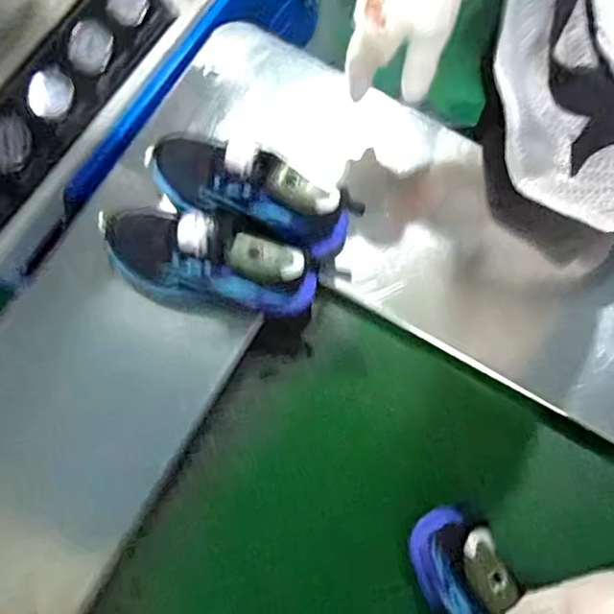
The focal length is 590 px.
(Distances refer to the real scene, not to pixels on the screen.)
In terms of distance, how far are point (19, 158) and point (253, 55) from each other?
312 millimetres

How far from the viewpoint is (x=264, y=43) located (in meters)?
0.731

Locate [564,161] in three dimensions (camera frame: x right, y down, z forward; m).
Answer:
(0.241, -0.136, 0.554)

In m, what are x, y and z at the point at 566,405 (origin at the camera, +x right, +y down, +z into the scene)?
(0.274, 0.104, 0.626)

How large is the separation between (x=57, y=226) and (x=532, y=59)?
2.061 ft

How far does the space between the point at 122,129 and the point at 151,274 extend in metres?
0.308

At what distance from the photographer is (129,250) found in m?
0.610

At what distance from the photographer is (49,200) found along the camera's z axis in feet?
2.553

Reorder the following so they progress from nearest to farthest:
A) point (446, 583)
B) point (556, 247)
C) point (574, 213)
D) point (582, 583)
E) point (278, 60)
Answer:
point (582, 583)
point (446, 583)
point (574, 213)
point (556, 247)
point (278, 60)

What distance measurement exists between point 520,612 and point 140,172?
57.9 cm

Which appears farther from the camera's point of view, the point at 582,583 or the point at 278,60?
the point at 278,60

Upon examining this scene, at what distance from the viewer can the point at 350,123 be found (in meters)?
0.797

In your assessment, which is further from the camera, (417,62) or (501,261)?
(501,261)

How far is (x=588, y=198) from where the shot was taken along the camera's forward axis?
1.883 feet

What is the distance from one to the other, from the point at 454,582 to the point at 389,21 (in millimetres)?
494

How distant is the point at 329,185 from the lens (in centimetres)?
83.3

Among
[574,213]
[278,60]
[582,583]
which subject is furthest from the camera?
[278,60]

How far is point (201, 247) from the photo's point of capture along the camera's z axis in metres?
0.542

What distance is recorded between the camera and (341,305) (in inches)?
26.27

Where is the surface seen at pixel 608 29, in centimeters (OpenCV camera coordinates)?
(21.7, -20.0, 42.7)

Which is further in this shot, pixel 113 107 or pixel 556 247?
pixel 113 107

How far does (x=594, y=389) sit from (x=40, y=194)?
2.299 ft

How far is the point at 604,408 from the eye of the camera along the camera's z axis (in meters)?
0.621
